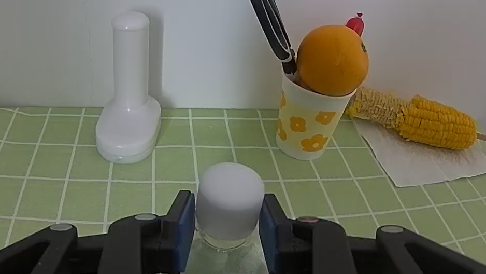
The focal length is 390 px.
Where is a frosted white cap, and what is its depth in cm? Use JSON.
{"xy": [229, 194], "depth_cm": 13.2}
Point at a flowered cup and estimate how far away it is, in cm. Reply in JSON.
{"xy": [310, 117], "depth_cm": 34.0}
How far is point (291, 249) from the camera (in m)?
0.096
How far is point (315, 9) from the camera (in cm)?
37.4
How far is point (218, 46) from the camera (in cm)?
38.4
